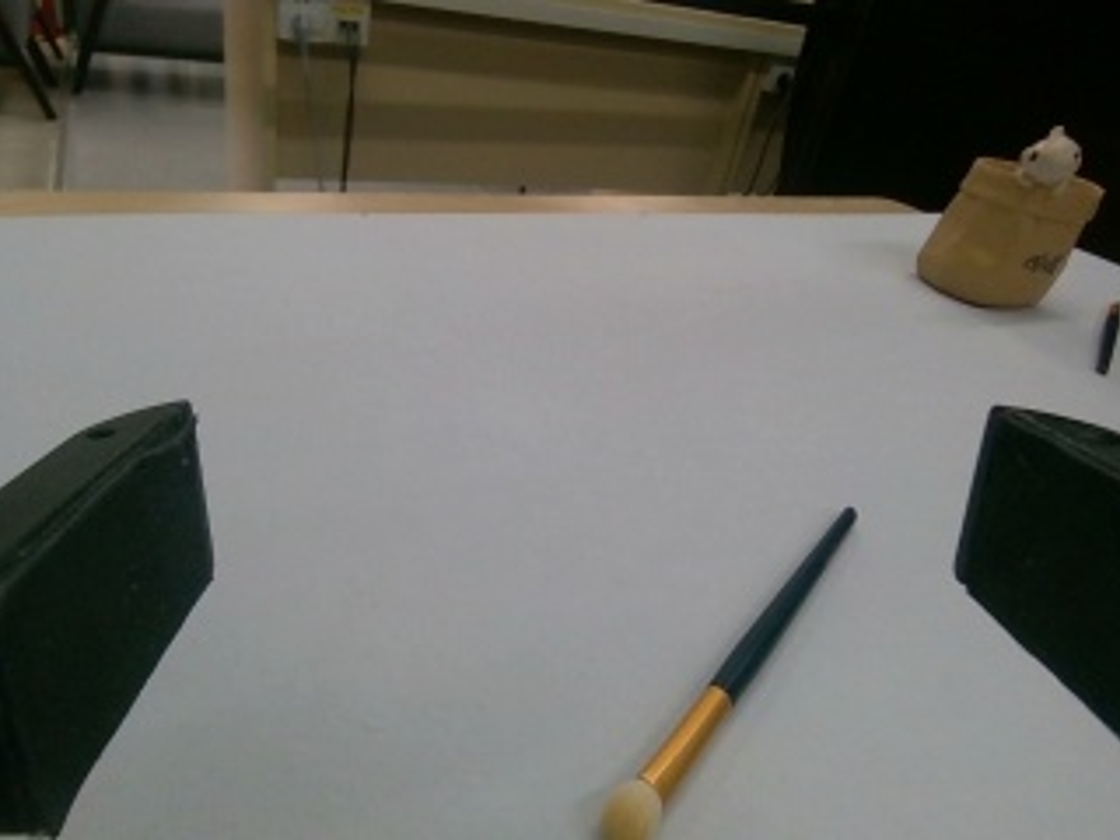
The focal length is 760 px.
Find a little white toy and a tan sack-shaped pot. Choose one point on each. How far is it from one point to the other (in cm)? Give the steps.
Little white toy: at (1051, 159), depth ≈ 41.9 cm
Tan sack-shaped pot: at (995, 253), depth ≈ 45.3 cm
Gap in the image plane ≈ 4.7 cm
Depth gap = 45.3 - 41.9 = 3.4 cm
Total distance = sqrt(gap in the image plane^2 + depth gap^2) = sqrt(4.7^2 + 3.4^2) = 5.8 cm
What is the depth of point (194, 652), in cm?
17.4
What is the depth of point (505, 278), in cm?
39.0
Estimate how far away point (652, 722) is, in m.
0.178
